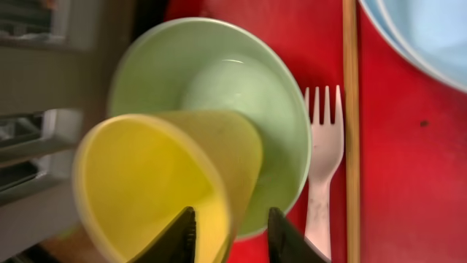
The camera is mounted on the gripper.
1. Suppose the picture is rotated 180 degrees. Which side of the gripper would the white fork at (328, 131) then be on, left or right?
left
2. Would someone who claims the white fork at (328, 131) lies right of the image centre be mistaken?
no
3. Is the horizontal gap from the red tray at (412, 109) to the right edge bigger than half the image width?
no
